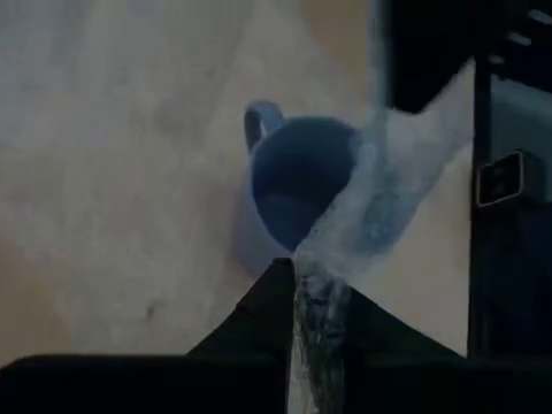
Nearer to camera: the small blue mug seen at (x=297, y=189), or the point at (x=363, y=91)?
the small blue mug seen at (x=297, y=189)
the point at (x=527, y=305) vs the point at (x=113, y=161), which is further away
the point at (x=527, y=305)
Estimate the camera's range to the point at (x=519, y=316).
~32.5 centimeters
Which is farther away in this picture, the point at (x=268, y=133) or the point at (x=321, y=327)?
the point at (x=268, y=133)
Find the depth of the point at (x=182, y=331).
~24.4 centimeters
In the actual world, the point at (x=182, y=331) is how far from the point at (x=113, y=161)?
~13.4 centimeters
